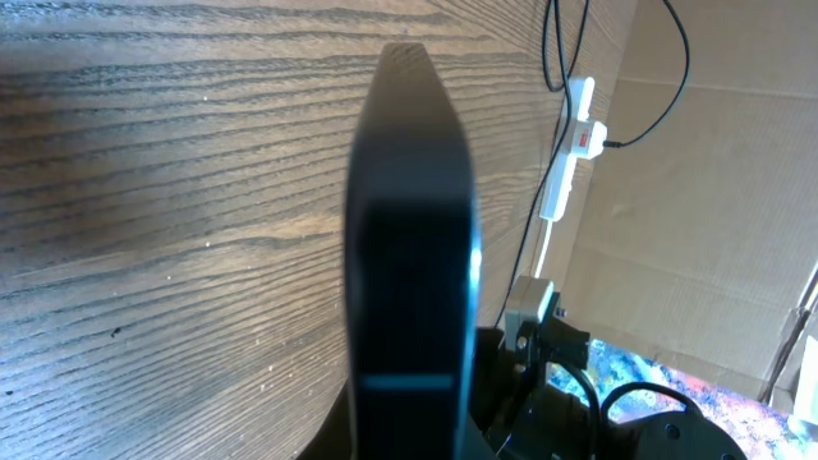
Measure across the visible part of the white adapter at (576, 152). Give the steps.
Physical span ≈ 19.6 cm
Edges: (560, 218), (594, 84)
Span in the image = √((594 - 560)² + (218 - 84)²) = 138 px
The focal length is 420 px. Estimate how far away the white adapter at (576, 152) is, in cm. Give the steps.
Distance = focal length · physical span / span in the image = 420 · 19.6 / 138 = 59.7 cm
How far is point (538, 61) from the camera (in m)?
0.45
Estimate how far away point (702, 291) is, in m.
0.86
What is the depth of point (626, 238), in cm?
92.7
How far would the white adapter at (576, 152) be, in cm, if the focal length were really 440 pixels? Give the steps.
Distance = focal length · physical span / span in the image = 440 · 19.6 / 138 = 62.5 cm
